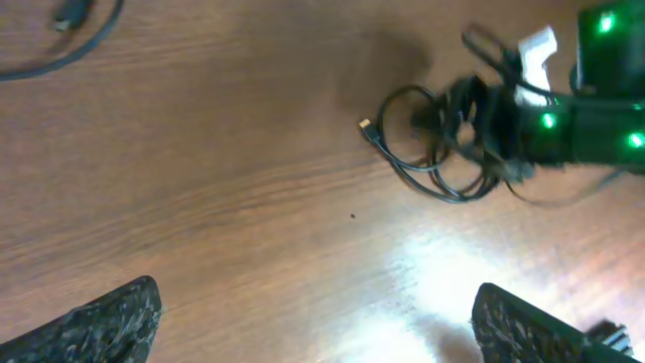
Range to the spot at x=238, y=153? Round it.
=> 34 cm
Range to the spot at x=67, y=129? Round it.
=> 29 cm
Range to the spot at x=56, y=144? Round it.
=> 29 cm
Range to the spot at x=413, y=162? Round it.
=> 41 cm
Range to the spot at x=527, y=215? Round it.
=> 47 cm
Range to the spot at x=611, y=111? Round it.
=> 24 cm
